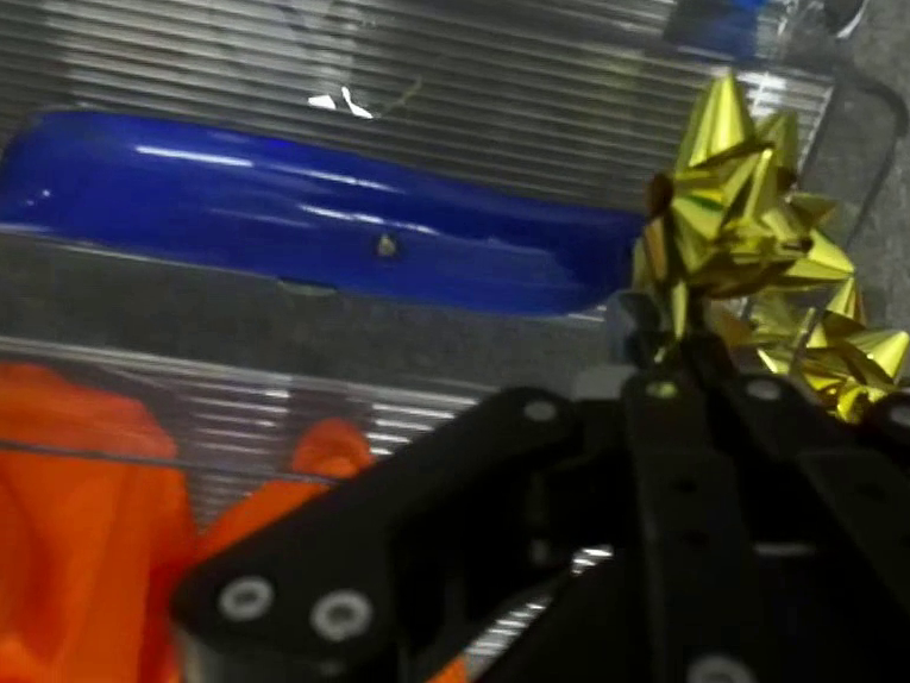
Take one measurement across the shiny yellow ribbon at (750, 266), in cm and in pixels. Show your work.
True span ≈ 3.0 cm
Edge pixels: (664, 311), (821, 231)
Apparent span = sqrt((821 - 664)^2 + (311 - 231)^2) = 176 px
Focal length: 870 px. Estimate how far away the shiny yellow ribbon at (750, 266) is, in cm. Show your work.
Distance from the camera = focal length * true span / apparent span = 870 * 3.0 / 176 = 14.8 cm
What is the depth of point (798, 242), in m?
0.147
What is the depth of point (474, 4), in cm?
20.6
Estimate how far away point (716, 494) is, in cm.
9.6
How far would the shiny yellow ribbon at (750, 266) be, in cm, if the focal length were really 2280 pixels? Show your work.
Distance from the camera = focal length * true span / apparent span = 2280 * 3.0 / 176 = 38.9 cm
